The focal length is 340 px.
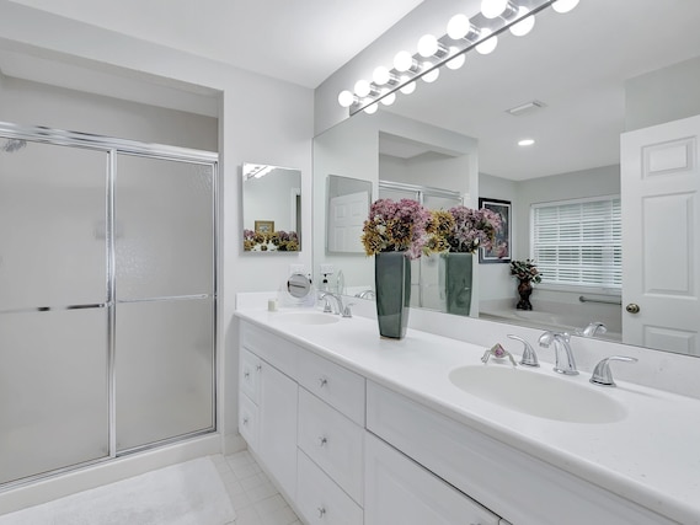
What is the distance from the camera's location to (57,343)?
71.3 inches

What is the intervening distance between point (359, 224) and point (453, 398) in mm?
1356

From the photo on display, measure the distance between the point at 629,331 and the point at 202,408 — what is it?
2.25 metres

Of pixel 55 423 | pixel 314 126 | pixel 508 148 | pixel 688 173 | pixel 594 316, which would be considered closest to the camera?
pixel 688 173

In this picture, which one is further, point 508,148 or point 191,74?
point 191,74

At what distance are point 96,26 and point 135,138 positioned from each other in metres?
0.91

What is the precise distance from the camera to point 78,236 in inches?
73.3

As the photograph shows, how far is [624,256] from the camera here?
105 cm

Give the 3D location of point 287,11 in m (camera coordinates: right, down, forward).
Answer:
(-0.31, -1.24, 1.65)

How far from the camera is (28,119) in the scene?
2117 mm

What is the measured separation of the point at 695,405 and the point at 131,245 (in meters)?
2.47

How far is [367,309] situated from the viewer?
1976mm

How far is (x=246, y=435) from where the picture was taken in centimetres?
189

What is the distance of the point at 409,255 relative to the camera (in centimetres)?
139

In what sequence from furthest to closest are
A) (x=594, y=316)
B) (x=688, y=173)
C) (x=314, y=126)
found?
(x=314, y=126), (x=594, y=316), (x=688, y=173)

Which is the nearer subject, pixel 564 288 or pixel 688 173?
pixel 688 173

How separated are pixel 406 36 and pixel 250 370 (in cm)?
196

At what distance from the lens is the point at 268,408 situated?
165 cm

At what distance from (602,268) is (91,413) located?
8.42 feet

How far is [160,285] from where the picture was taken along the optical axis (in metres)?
2.05

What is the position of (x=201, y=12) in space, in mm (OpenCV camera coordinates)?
(-740, -1236, 1634)

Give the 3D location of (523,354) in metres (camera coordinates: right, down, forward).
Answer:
(0.58, 0.31, 1.16)

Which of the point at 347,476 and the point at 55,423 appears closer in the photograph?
the point at 347,476
